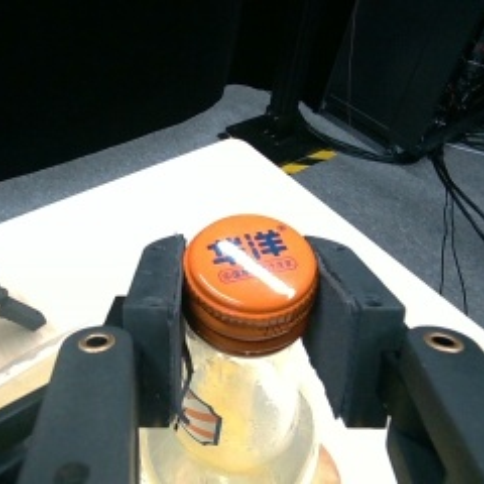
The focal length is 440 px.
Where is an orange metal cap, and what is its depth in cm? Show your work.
Pixel: (251, 267)
Edges: (251, 214), (251, 353)
Span in pixels = 353 - 214 = 139 px
True span ≈ 3.0 cm
Depth = focal length × true span / span in pixels = 440 × 3.0 / 139 = 9.5 cm
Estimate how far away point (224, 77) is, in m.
1.582
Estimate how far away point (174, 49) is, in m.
1.344
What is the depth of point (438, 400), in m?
0.057
